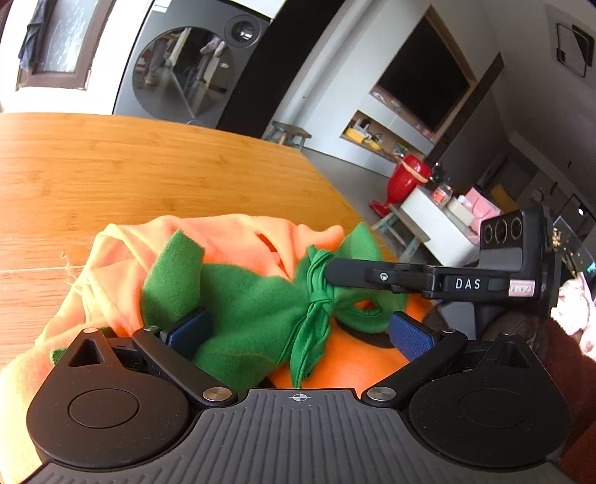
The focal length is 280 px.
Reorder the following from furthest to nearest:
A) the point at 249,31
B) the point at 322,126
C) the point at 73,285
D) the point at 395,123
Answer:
the point at 395,123 → the point at 322,126 → the point at 249,31 → the point at 73,285

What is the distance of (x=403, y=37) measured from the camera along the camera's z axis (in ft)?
6.672

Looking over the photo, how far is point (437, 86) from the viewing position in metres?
2.820

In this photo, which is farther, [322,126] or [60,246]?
[322,126]

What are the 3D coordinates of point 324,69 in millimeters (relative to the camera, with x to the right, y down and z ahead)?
(215, -1427, 1918)

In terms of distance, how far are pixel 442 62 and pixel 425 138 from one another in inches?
48.26

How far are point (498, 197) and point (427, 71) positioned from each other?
2192 millimetres

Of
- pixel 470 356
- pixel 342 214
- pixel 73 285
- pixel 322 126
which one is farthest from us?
pixel 322 126

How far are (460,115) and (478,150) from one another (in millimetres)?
1652

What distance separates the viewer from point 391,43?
6.731 feet

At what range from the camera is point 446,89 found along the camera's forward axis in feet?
9.636

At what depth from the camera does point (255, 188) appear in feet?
1.082

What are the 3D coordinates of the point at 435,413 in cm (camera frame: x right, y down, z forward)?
(3.1, 3.7, 4.9)

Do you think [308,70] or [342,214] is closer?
[342,214]

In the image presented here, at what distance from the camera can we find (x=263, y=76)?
1396mm

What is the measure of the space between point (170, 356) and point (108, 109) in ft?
5.176

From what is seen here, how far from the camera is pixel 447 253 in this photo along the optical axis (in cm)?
174.4

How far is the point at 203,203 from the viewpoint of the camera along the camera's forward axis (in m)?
0.257

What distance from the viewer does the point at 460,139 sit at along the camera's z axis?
3943 millimetres

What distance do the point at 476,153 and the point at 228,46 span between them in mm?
5433

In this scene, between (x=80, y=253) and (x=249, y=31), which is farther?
(x=249, y=31)

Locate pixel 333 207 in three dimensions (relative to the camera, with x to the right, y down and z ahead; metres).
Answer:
(0.054, -0.058, 0.415)

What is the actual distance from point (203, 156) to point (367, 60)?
2.533 metres
